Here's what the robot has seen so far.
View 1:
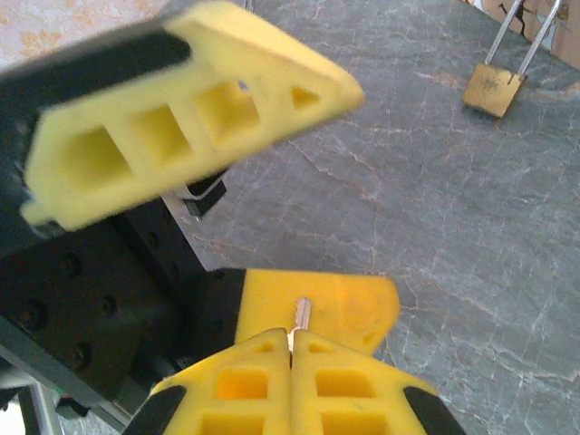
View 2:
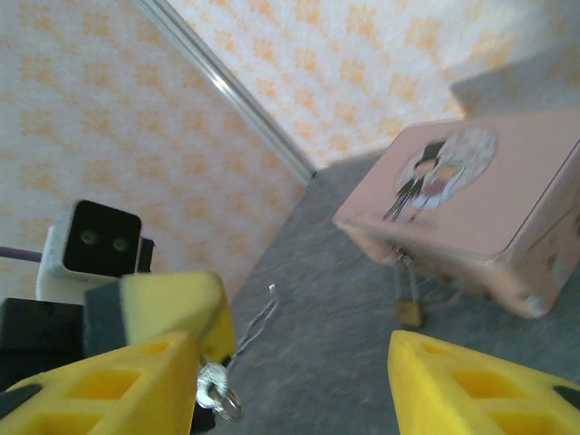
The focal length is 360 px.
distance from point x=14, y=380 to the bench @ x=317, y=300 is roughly 410 mm
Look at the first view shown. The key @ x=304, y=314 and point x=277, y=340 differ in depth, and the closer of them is point x=277, y=340.
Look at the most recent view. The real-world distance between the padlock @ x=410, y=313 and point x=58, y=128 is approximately 653 mm.
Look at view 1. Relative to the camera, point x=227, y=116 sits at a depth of 71 mm.
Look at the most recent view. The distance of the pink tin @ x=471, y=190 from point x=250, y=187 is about 573 mm.
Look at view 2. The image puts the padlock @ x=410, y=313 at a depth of 369 mm.
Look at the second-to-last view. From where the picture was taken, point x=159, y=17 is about 57 mm away.
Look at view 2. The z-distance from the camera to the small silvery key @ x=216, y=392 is 150 mm.
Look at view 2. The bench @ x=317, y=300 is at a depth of 519 mm.
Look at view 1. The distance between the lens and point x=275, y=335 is 85 mm.
